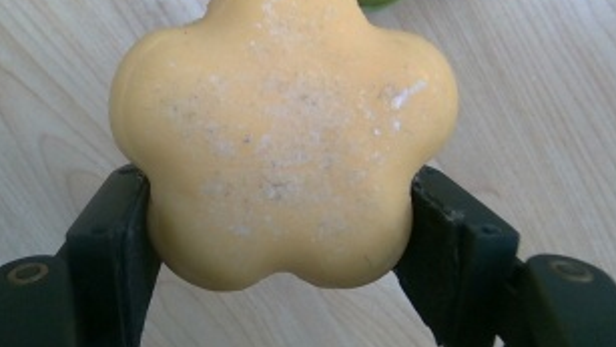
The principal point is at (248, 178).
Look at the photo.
> in camera coordinates (x right, y down, z forward), what is the position of the flower-shaped yellow soap? use centimetres.
(0.5, -1.1, 6.6)
